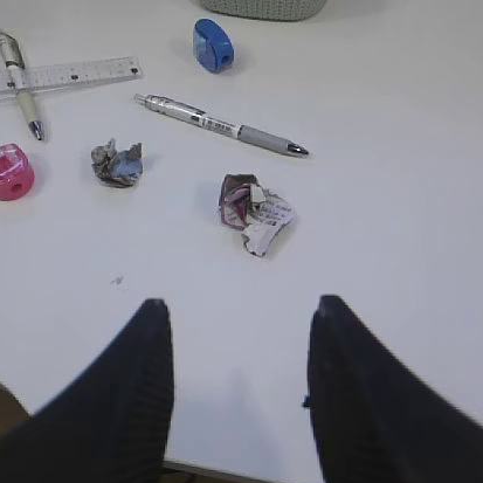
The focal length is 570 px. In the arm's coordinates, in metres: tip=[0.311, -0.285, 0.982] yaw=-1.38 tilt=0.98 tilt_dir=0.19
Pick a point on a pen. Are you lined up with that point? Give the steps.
Pen: pixel (161, 104)
Where the gripper would land, going straight down: (231, 456)
Error right in the picture: about -0.053 m
Error up in the picture: about 0.261 m
Picture right, in the arm's axes = (cos(yaw), sin(yaw)) = (cos(-1.38), sin(-1.38)) = (0.190, -0.982)
Picture up, in the arm's axes = (-sin(yaw), cos(yaw)) = (0.982, 0.190)
Move = error right * picture right + error up * picture up = -0.053 * (0.190, -0.982) + 0.261 * (0.982, 0.190) = (0.246, 0.102) m
Target = tip + move = (0.311, -0.285) + (0.246, 0.102) = (0.557, -0.183) m
Length of the move = sqrt(0.246^2 + 0.102^2) = 0.266 m
Lined up (within 0.02 m)? 0.266 >= 0.02, so no
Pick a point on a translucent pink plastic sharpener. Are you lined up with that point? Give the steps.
Translucent pink plastic sharpener: pixel (2, 171)
Where the gripper would land, going straight down: (231, 456)
Error right in the picture: about -0.161 m
Error up in the picture: about 0.189 m
Picture right, in the arm's axes = (cos(yaw), sin(yaw)) = (cos(-1.38), sin(-1.38)) = (0.190, -0.982)
Picture up, in the arm's axes = (-sin(yaw), cos(yaw)) = (0.982, 0.190)
Move = error right * picture right + error up * picture up = -0.161 * (0.190, -0.982) + 0.189 * (0.982, 0.190) = (0.155, 0.194) m
Target = tip + move = (0.311, -0.285) + (0.155, 0.194) = (0.466, -0.091) m
Length of the move = sqrt(0.155^2 + 0.194^2) = 0.248 m
Lined up (within 0.02 m)? 0.248 >= 0.02, so no
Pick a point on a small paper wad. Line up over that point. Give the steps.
Small paper wad: pixel (253, 209)
Where the gripper would land, going straight down: (231, 456)
Error right in the picture: about 0.016 m
Error up in the picture: about 0.152 m
Picture right, in the arm's axes = (cos(yaw), sin(yaw)) = (cos(-1.38), sin(-1.38)) = (0.190, -0.982)
Picture up, in the arm's axes = (-sin(yaw), cos(yaw)) = (0.982, 0.190)
Move = error right * picture right + error up * picture up = 0.016 * (0.190, -0.982) + 0.152 * (0.982, 0.190) = (0.152, 0.013) m
Target = tip + move = (0.311, -0.285) + (0.152, 0.013) = (0.463, -0.272) m
Length of the move = sqrt(0.152^2 + 0.013^2) = 0.153 m
Lined up already (within 0.02 m)? 0.153 >= 0.02, so no
